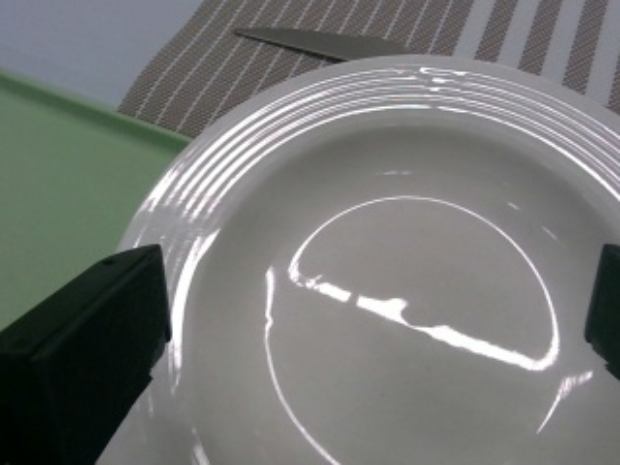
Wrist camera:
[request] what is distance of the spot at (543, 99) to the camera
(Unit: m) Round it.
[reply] 0.16 meters.
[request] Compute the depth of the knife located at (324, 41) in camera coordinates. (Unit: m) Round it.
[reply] 0.23 meters.
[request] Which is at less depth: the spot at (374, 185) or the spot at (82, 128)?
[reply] The spot at (374, 185).
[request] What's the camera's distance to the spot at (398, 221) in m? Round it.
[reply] 0.17 meters.
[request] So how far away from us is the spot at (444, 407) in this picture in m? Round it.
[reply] 0.14 meters.
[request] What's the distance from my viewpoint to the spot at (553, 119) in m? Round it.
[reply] 0.16 meters.
